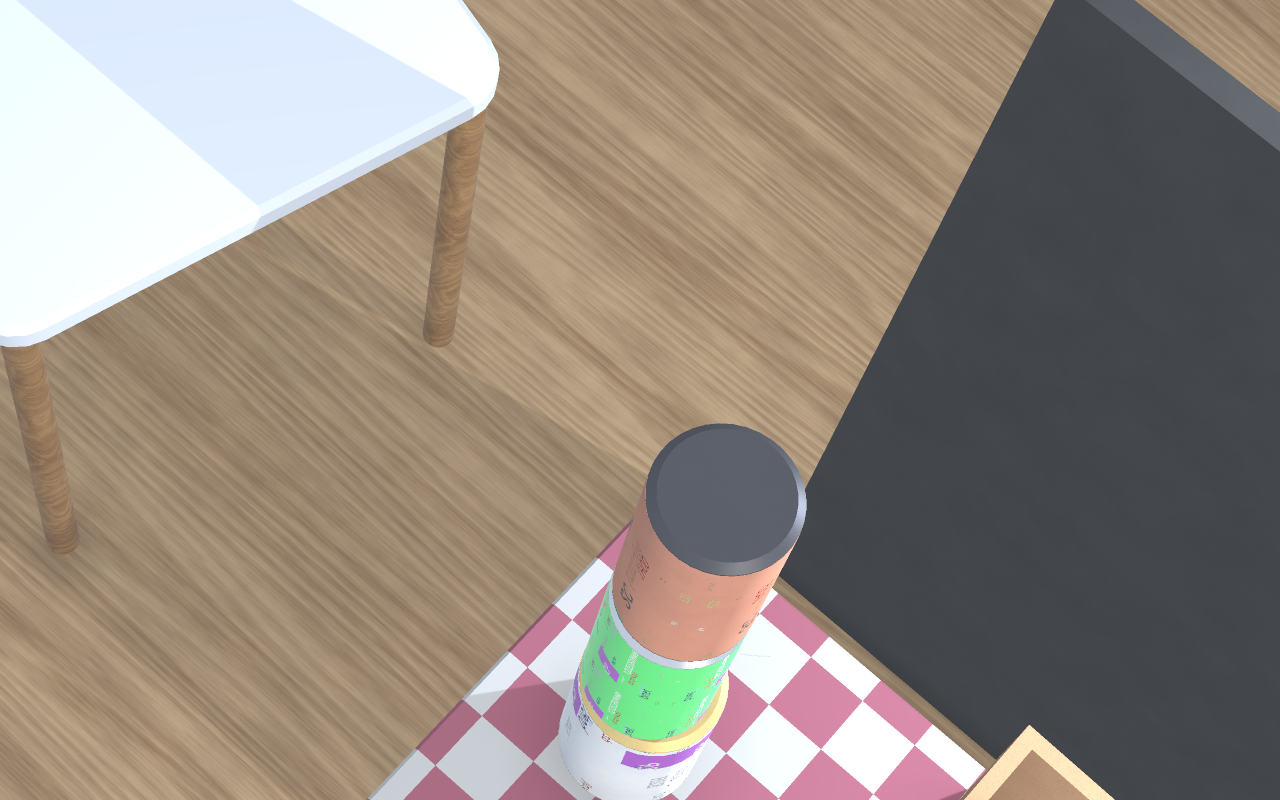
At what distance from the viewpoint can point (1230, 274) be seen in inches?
59.87

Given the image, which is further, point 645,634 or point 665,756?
point 665,756

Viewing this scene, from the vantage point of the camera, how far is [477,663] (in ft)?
7.332

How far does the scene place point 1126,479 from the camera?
5.804 ft

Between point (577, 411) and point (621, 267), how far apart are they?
152 mm

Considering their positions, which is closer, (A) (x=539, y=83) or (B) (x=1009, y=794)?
(B) (x=1009, y=794)

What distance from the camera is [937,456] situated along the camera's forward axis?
76.17 inches

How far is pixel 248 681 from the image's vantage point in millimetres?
2203

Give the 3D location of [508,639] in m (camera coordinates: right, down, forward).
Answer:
(-0.113, 0.207, 2.247)

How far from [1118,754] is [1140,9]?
82.5 cm

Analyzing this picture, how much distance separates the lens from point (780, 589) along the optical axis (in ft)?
7.537

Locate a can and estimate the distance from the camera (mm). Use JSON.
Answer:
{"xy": [707, 541], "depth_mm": 1040}

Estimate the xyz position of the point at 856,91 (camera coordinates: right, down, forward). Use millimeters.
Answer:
(209, -297, 2510)

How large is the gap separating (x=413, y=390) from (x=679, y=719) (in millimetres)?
1132

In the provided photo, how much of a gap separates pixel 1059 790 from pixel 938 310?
56.0 cm

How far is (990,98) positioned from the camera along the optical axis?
2.526 metres

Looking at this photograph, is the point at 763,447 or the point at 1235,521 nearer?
the point at 763,447

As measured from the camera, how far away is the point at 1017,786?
51.78 inches
